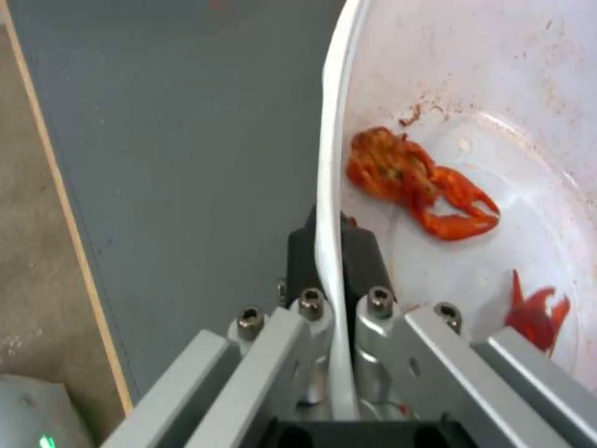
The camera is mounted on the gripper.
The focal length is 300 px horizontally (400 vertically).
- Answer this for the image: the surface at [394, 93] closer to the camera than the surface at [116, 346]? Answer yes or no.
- No.
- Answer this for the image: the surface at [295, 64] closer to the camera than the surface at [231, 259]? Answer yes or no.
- No.
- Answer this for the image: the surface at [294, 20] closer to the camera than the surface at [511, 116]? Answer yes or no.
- No.
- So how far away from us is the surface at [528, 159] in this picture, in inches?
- 7.2in.
